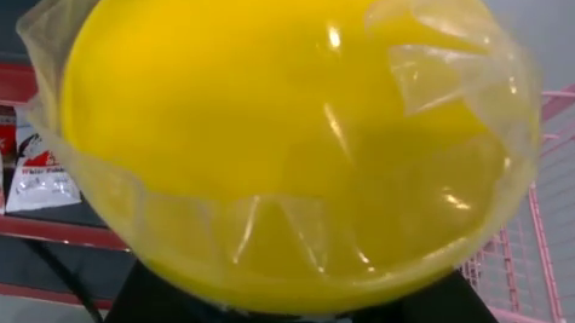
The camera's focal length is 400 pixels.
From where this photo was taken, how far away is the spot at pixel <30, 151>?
about 696mm

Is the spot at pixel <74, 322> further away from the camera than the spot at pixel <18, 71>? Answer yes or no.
yes

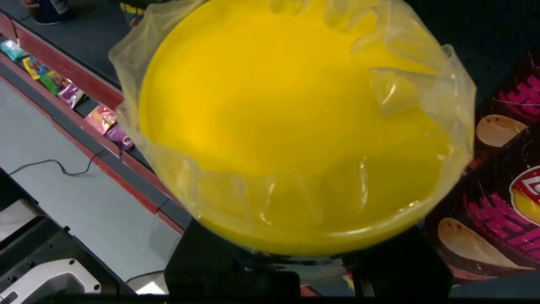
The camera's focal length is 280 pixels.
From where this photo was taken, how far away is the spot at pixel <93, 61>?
about 444mm

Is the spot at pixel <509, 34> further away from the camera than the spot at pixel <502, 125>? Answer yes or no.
yes

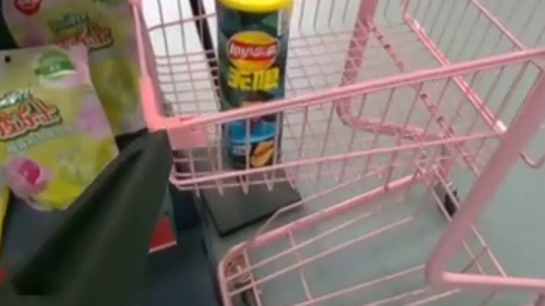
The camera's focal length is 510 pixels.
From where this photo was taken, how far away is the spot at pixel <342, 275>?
about 1142mm

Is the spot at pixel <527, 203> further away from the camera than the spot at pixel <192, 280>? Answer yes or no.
yes

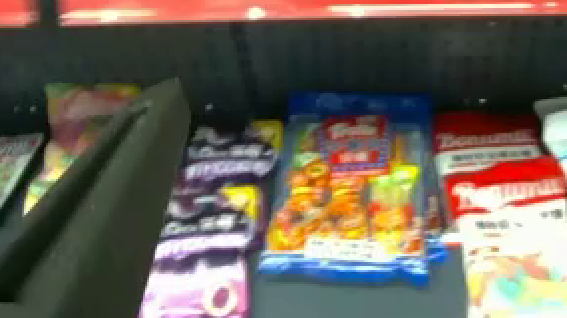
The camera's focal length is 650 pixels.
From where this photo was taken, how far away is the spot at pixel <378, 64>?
about 733mm

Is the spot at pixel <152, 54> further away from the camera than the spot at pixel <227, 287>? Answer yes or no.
yes

